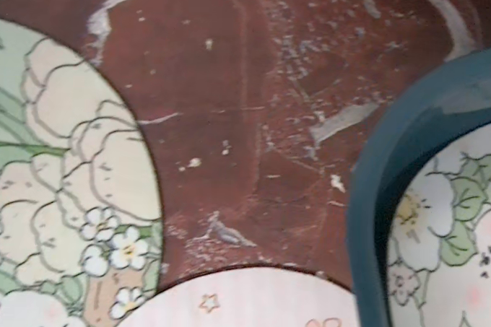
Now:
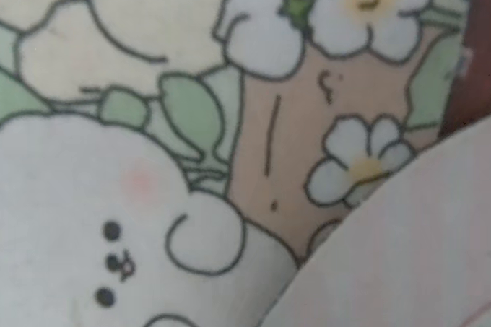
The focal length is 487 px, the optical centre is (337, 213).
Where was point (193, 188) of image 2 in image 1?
[70, 314]
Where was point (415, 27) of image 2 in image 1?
[144, 258]
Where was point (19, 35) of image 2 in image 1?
[17, 265]
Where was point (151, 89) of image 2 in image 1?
[58, 281]
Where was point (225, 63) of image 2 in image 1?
[82, 272]
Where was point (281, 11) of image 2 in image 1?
[101, 255]
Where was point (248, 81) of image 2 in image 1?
[90, 277]
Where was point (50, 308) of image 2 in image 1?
out of view
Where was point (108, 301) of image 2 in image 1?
out of view
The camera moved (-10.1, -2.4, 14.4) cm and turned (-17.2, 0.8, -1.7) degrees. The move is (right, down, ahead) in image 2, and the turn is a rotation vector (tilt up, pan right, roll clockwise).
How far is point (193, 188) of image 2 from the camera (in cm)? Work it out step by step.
Match in image 1: (70, 314)
Lens distortion: small, but non-square pixels can throw off triangulation
Depth by eye ≈ 7.8 cm
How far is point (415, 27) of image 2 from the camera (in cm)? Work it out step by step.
Match in image 1: (144, 258)
Lens distortion: small, but non-square pixels can throw off triangulation
Depth by eye ≈ 7.2 cm
